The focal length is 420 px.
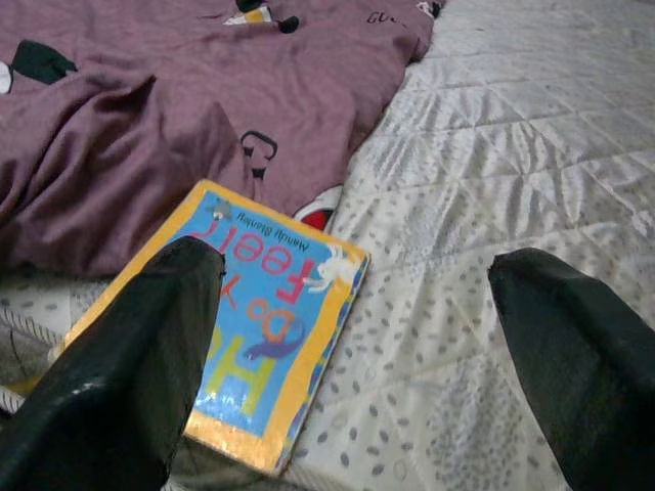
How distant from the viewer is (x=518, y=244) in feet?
1.40

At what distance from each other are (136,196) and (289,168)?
149 millimetres

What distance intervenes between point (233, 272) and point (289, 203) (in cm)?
9.8

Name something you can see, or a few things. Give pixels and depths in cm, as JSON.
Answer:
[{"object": "book", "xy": [260, 327], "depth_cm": 31.2}]

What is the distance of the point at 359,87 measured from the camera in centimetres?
53.9

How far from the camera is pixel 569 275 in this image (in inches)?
3.07

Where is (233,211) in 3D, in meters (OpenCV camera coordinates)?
(-0.083, -0.027, 0.369)

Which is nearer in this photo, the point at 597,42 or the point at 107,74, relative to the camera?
the point at 107,74

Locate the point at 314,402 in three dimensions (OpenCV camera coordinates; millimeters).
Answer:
(-9, 114, 299)

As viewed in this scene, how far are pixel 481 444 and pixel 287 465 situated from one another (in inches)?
5.36

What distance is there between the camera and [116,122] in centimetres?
33.2

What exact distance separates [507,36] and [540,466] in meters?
0.78

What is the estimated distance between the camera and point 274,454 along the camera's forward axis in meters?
0.27

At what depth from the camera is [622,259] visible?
434mm

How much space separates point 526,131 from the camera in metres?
0.58

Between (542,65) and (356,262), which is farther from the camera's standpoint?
(542,65)

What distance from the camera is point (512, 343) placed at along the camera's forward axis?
0.313 feet

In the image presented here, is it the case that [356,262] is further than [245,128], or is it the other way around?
[245,128]
